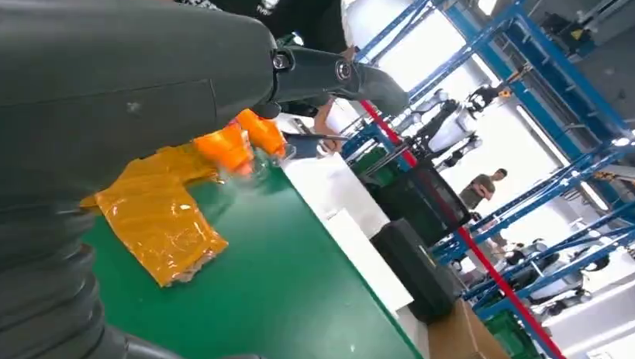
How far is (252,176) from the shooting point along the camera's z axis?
0.627m

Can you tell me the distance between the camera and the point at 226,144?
0.522m

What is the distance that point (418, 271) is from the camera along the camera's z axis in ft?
2.613

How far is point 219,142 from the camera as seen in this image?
0.519m

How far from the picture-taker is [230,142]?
0.526 m

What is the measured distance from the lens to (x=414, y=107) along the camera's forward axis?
2377 millimetres
